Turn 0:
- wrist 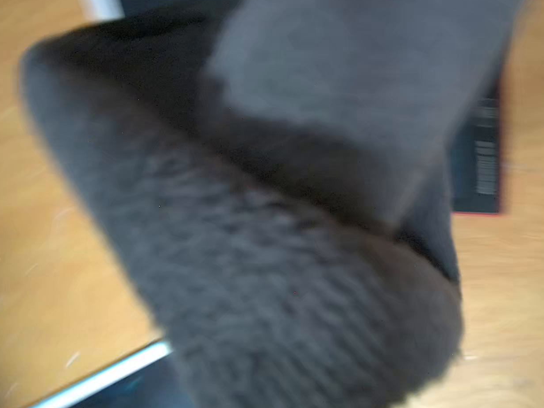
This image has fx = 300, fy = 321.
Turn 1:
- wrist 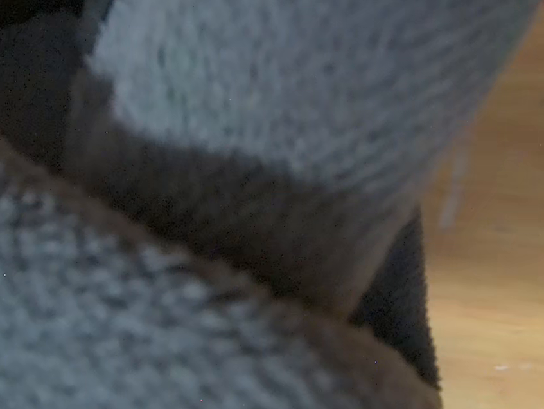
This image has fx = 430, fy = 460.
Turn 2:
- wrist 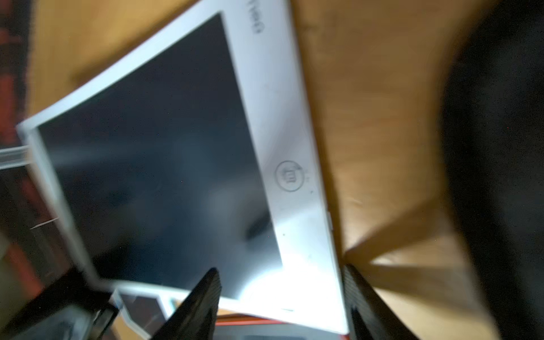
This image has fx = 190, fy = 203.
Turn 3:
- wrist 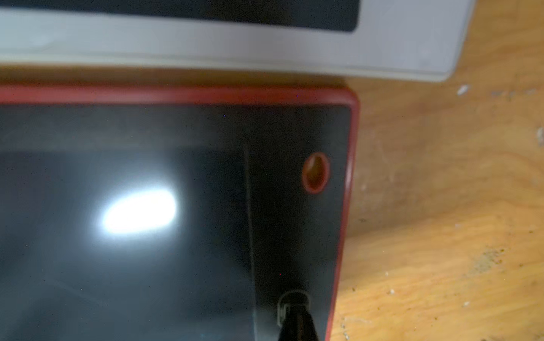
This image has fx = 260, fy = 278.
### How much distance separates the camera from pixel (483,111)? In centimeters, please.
6.9 centimetres.

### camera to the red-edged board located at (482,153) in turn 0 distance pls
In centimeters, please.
Depth: 20.2 centimetres.

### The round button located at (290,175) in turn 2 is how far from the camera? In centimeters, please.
Looks like 8.9 centimetres.

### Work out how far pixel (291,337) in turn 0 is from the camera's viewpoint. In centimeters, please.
Looks like 5.2 centimetres.

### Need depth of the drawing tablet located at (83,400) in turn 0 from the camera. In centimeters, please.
Roughly 29.9 centimetres.

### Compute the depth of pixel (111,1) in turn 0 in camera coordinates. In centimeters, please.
Roughly 31.5 centimetres.

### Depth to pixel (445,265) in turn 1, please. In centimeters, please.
Around 16.4 centimetres.

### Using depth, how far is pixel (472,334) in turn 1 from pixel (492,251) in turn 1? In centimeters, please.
That's roughly 2.8 centimetres.

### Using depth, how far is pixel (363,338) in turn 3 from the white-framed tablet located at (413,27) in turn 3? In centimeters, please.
Around 11.1 centimetres, point to point.

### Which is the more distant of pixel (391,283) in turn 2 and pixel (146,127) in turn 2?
The farther one is pixel (146,127) in turn 2.

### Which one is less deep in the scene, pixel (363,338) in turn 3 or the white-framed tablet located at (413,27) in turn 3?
The white-framed tablet located at (413,27) in turn 3 is closer.

